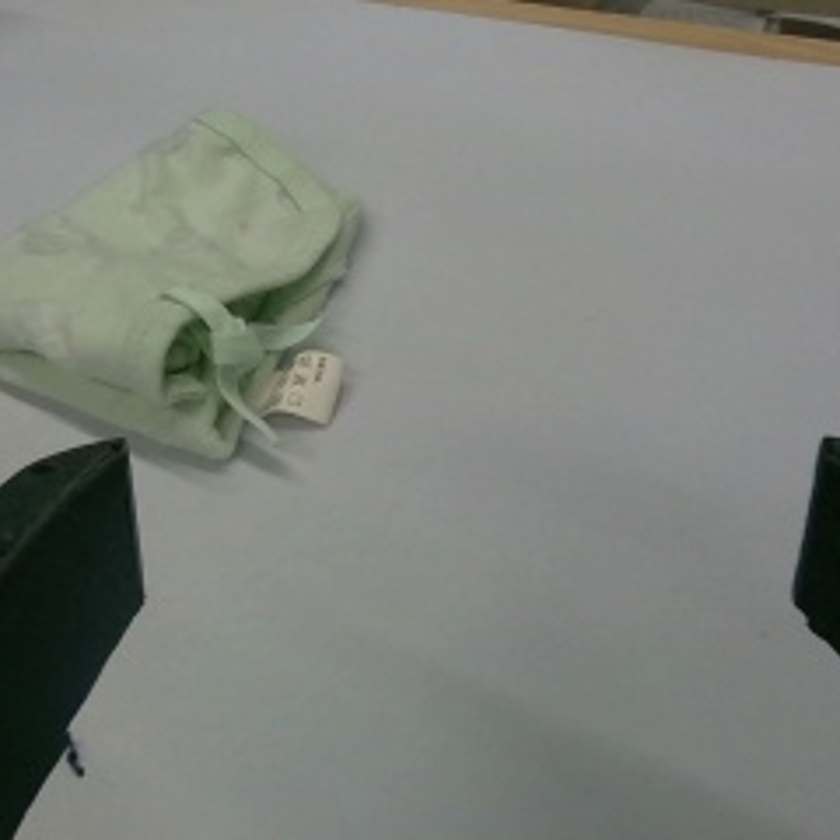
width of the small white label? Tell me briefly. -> Roughly 0.6 in.
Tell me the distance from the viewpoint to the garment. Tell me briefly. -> Estimated at 7.5 in.
